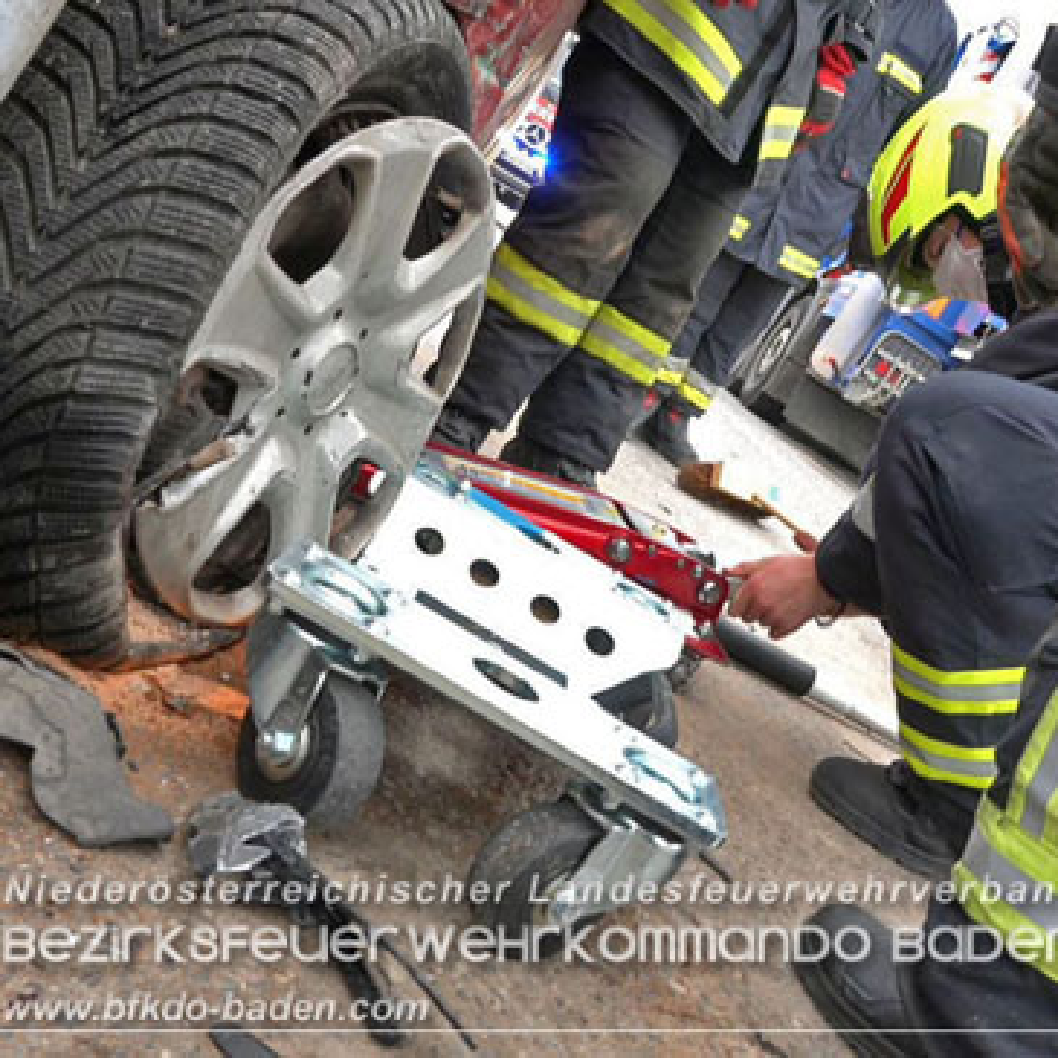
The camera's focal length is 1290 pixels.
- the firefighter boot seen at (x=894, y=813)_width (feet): 0.4
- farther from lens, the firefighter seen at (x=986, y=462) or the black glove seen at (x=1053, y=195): firefighter
